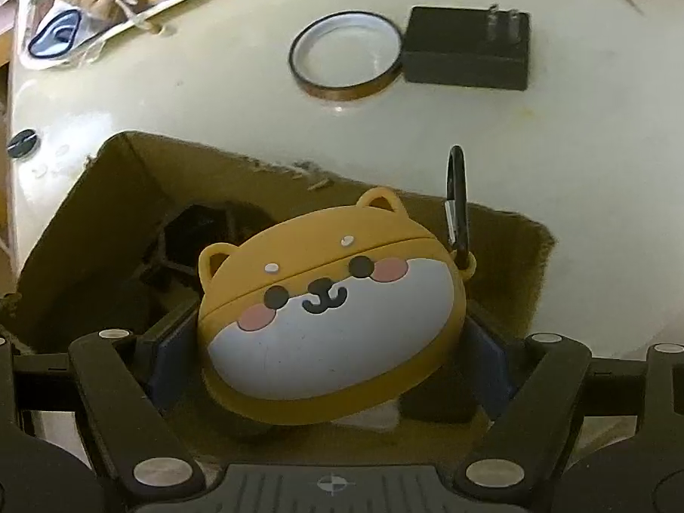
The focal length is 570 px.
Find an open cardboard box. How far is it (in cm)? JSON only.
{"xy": [67, 256], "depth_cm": 28.1}
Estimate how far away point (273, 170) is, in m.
0.268
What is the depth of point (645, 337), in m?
0.250
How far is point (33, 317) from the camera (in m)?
0.259
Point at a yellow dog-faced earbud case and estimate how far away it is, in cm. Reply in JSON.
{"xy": [331, 324], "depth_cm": 10.8}
